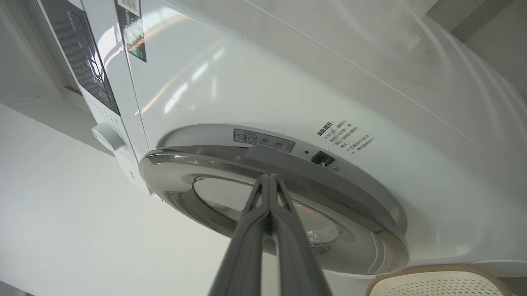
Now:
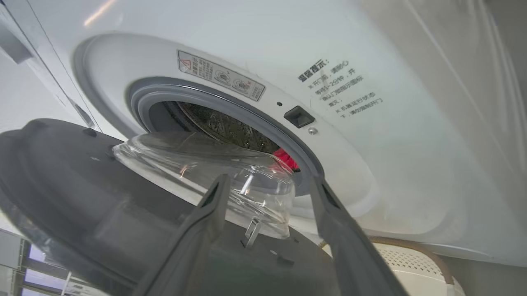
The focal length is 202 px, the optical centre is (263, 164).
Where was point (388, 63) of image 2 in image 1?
[370, 116]
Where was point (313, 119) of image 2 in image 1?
[333, 159]
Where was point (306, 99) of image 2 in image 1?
[325, 146]
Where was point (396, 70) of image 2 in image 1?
[376, 119]
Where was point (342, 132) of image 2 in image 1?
[357, 165]
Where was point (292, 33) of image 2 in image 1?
[307, 110]
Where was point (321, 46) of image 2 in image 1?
[326, 114]
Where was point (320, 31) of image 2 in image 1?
[324, 107]
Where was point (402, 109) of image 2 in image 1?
[391, 141]
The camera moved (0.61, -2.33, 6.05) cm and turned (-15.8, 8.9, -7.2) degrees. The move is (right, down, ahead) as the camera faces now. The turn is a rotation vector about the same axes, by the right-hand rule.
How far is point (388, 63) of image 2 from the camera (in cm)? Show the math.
Same point in image 1: (370, 116)
Lens distortion: small
With the camera's turn undone = (370, 116) rotated by (15.8, -8.9, 7.2) degrees = (349, 70)
Disparity in x = 349 - 388 = -39 px
Pixels from centre = 349 - 263 = 86 px
Depth = (focal length * move right - pixels from centre * move ahead) / disparity = (202 * 0.61 - 86 * 6.05) / (-39) = (123.22 - 520.3) / (-39) = -397.08 / (-39) = 10.2 cm
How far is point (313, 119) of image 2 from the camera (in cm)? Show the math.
Same point in image 1: (333, 159)
Lens distortion: small
With the camera's turn undone = (333, 159) rotated by (15.8, -8.9, 7.2) degrees = (305, 110)
Disparity in y = 110 - 119 = -9 px, too small to triangulate
Depth by eye ≈ 18.5 cm
